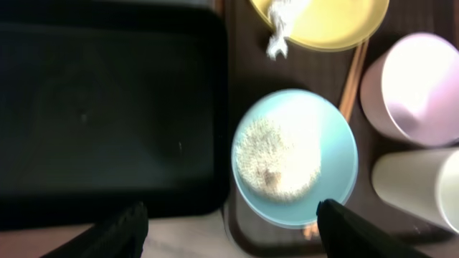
By how much should the gripper move forward to bring its tips level with the round yellow plate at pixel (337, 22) (m)? No need to be exact.
Answer: 0.24 meters
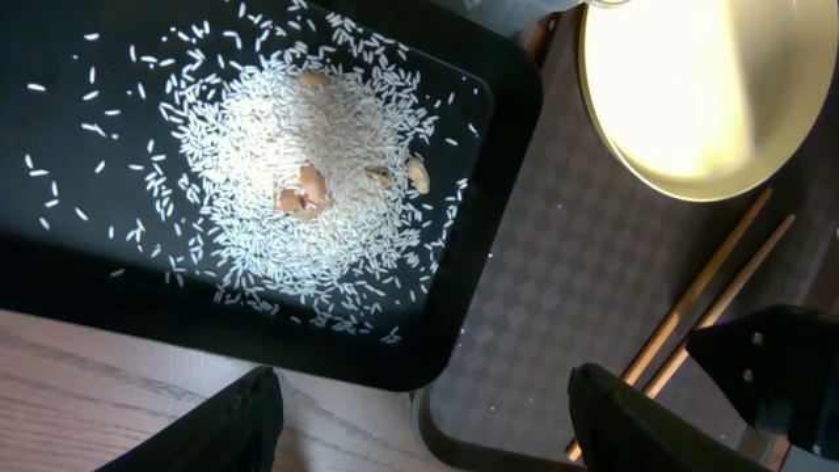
By how much should the gripper move forward to bring its tips level with the yellow plate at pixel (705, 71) (m)? No need to be exact.
Answer: 0.23 meters
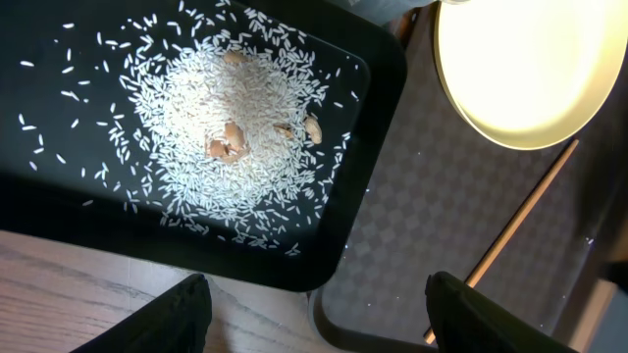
By how much should the gripper move forward to bring its tips level with the yellow plate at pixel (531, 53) (m)? No need to be exact.
Answer: 0.23 meters
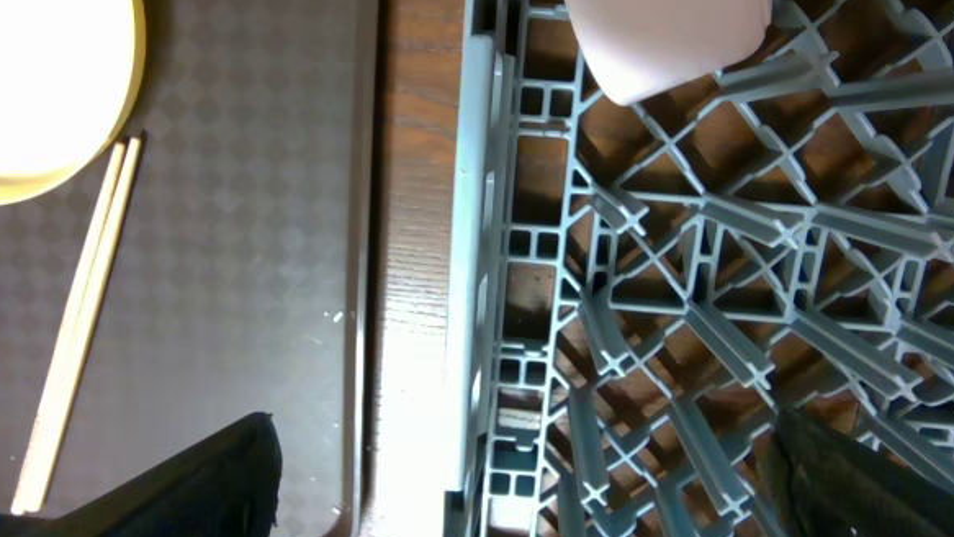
By how much should the gripper move forward to bring its tips level with the yellow plate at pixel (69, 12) (m)? No need to be exact.
Answer: 0.21 meters
